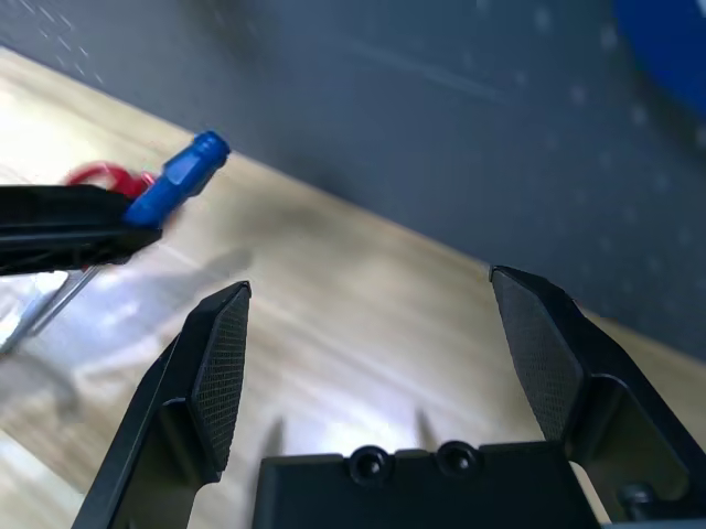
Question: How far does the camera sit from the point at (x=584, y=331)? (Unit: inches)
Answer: Around 3.5 in.

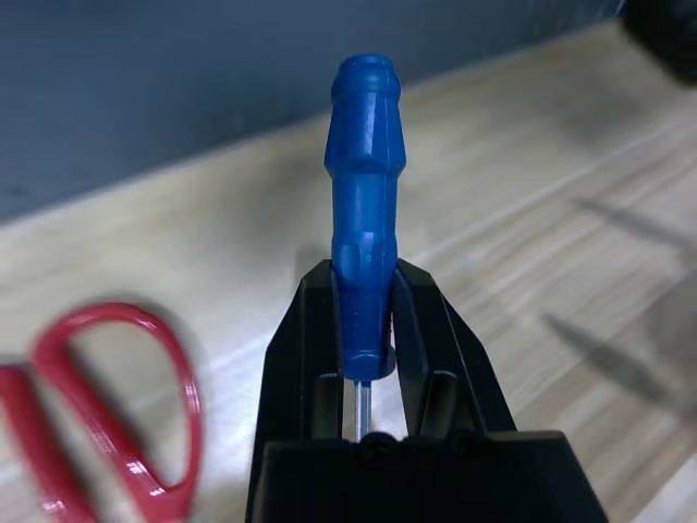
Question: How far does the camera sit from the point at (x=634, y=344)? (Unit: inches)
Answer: Around 8.5 in.

